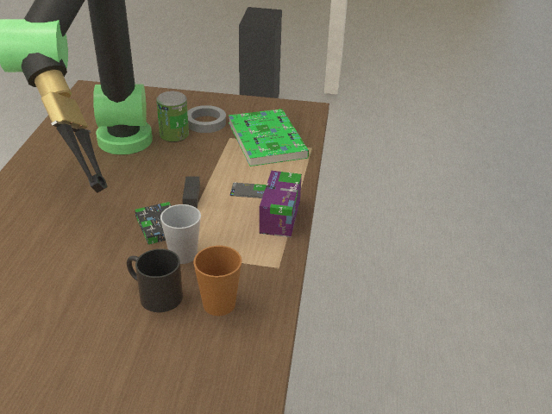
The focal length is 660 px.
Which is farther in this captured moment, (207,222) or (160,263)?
(207,222)

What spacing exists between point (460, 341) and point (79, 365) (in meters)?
1.484

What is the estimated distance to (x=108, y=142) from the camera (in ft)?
5.321

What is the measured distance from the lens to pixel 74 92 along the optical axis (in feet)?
6.211

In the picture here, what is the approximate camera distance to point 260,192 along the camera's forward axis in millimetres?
1523

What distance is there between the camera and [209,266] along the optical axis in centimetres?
121.8

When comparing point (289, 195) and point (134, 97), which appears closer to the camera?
point (289, 195)

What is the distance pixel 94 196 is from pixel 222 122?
0.415 meters

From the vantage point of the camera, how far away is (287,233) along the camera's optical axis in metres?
1.390

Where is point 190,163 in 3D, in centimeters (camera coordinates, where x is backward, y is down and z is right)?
(-161.7, -10.5, -20.8)

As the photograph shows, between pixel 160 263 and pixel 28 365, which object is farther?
pixel 160 263

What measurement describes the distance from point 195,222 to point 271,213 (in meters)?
0.174

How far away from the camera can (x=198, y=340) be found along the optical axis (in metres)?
1.164

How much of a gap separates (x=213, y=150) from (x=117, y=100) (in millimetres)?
258

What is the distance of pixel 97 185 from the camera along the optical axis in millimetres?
1273

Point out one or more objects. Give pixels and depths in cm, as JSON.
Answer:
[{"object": "card", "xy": [247, 190], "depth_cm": 153.0}, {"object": "book", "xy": [267, 137], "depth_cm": 167.7}, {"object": "cup", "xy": [182, 236], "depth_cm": 126.9}]

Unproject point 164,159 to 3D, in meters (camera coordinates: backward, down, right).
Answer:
(-1.629, -0.117, -0.272)

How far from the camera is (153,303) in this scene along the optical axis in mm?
1202
